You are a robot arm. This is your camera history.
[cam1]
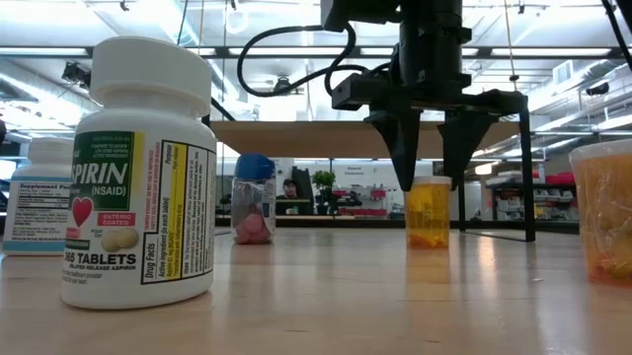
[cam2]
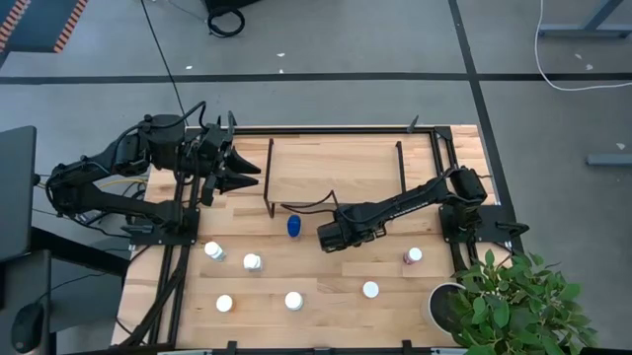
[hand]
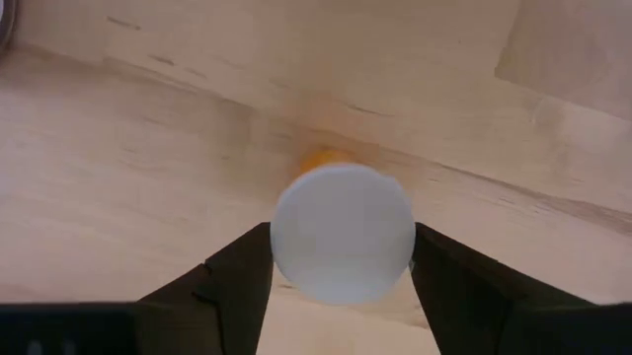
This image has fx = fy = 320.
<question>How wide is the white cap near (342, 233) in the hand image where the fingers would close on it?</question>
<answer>About 1.7 in across.</answer>
